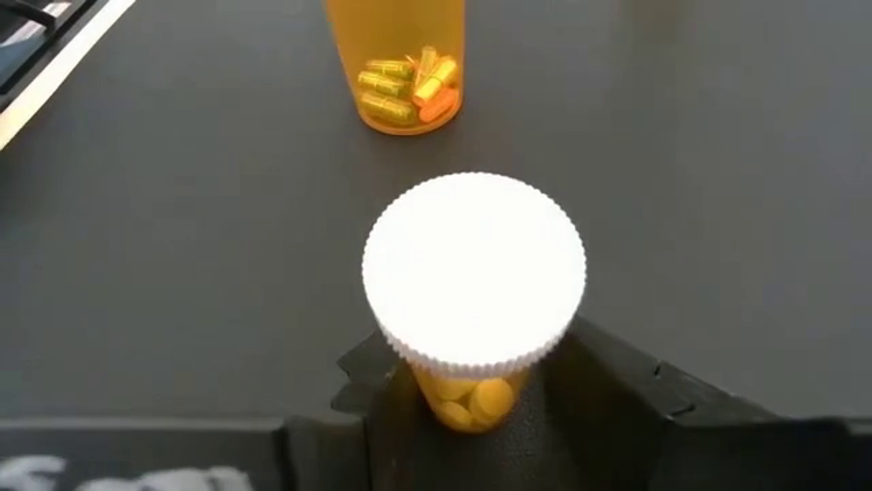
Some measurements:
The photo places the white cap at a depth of 55 millimeters.
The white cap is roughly 28 millimeters across.
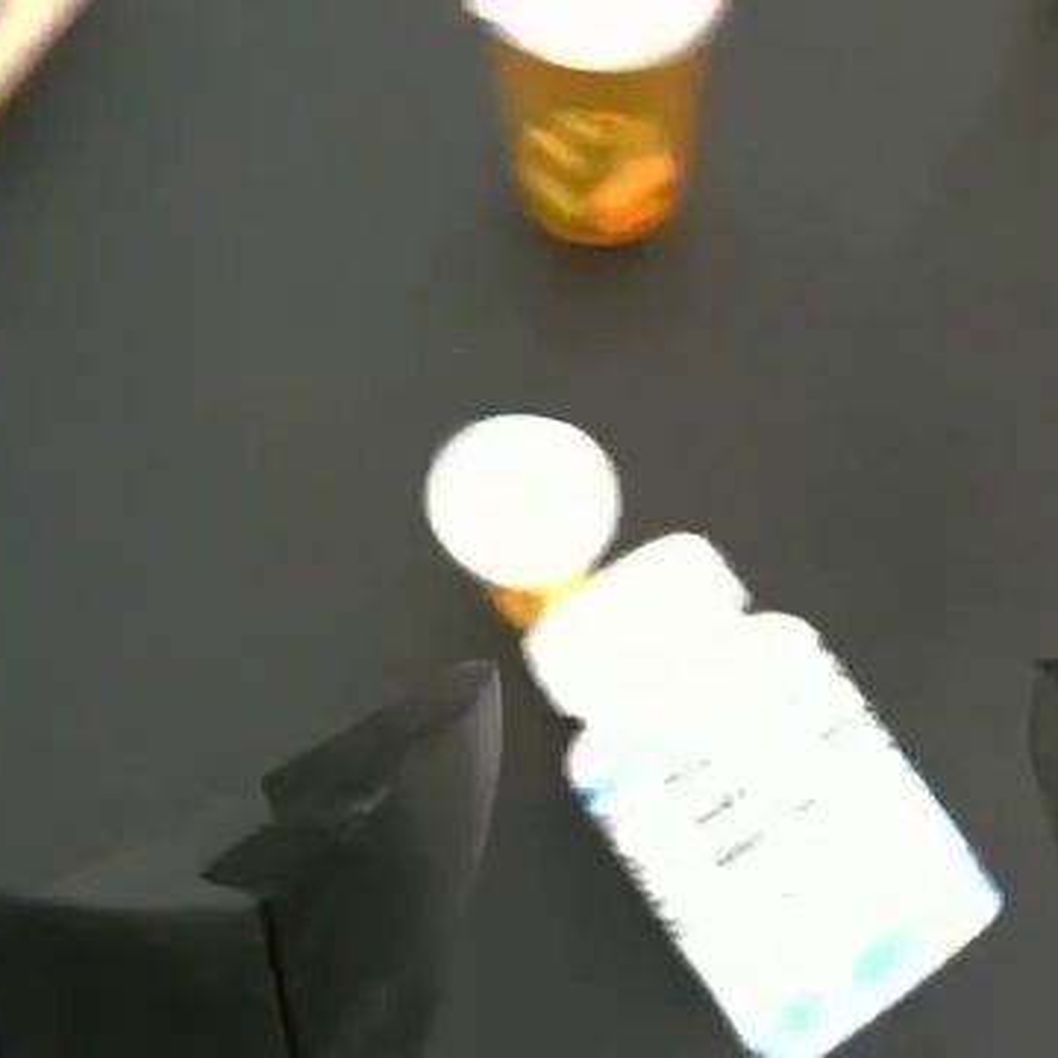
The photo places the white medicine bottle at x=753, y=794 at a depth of 150 millimeters.
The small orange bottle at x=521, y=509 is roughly 30 millimeters across.
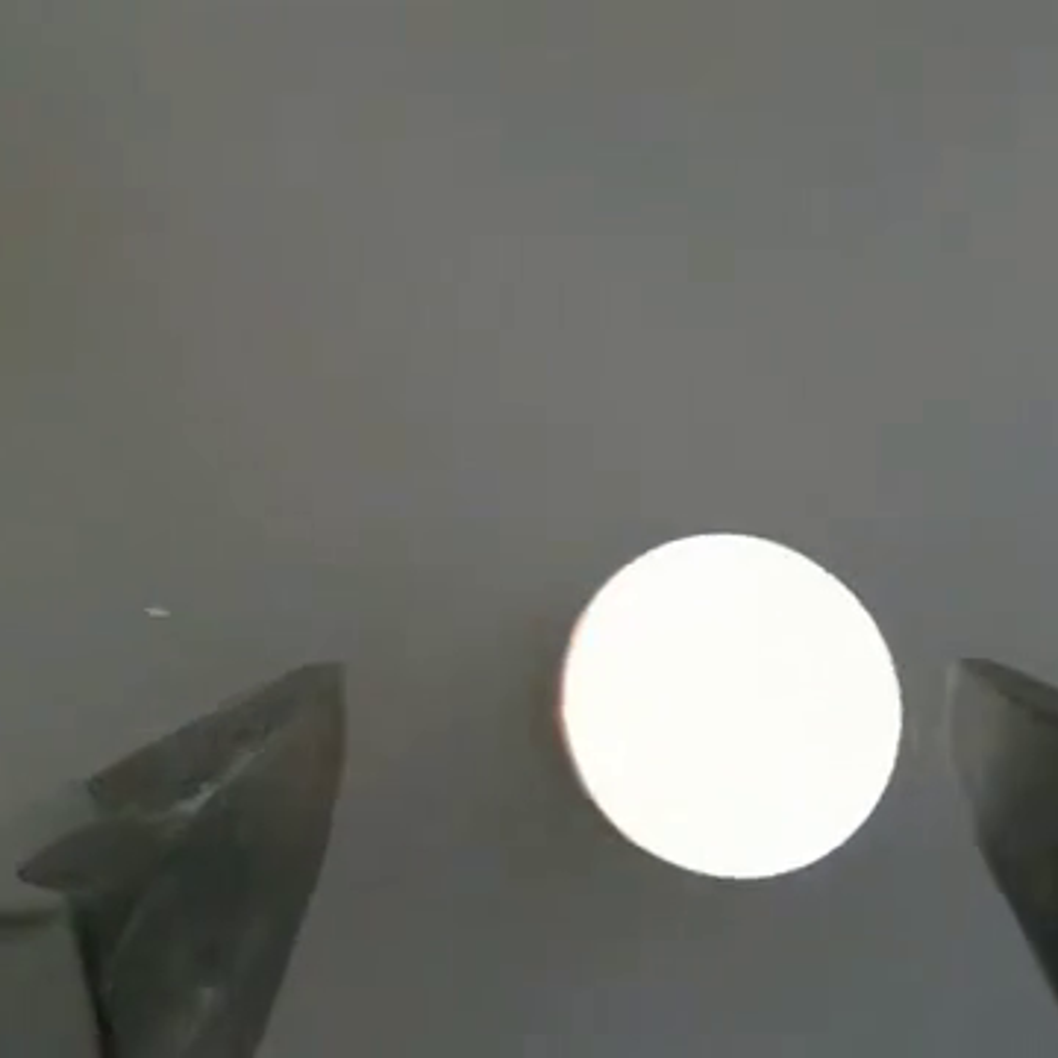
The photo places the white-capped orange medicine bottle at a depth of 133 millimeters.
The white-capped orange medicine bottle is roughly 48 millimeters across.
